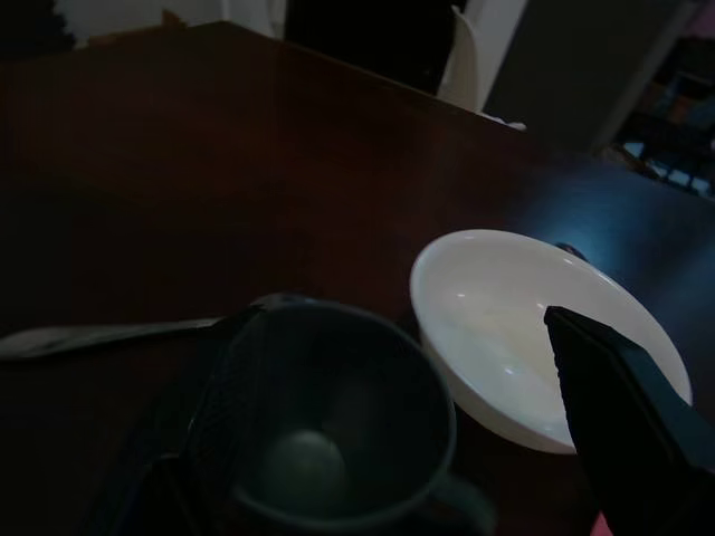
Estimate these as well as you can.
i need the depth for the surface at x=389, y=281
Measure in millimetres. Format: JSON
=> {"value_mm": 290}
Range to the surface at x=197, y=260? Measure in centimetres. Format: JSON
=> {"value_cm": 27.1}
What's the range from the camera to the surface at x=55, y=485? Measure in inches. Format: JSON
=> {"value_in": 6.7}
